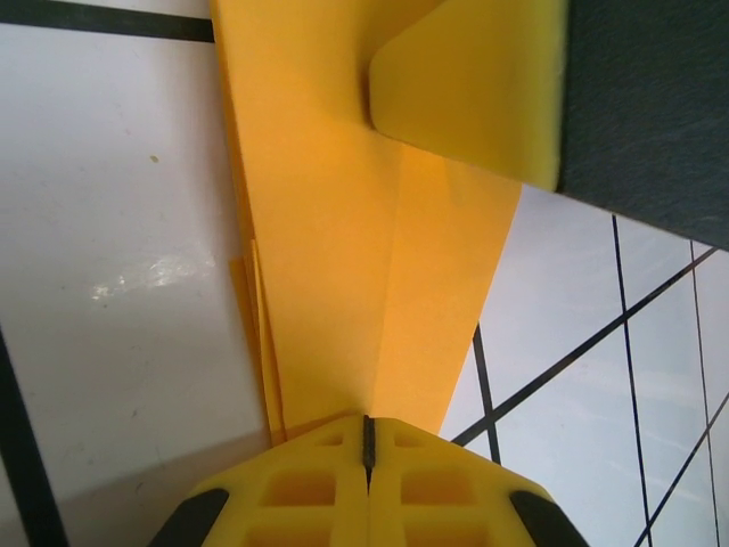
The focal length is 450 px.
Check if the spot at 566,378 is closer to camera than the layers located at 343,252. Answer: No
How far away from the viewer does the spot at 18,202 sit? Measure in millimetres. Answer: 61 millimetres
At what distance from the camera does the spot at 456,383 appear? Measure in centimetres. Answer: 11.9 centimetres
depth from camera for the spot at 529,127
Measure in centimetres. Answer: 6.6 centimetres
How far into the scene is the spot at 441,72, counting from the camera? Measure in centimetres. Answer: 7.4 centimetres
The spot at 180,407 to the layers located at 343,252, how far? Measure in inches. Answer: 1.6 inches
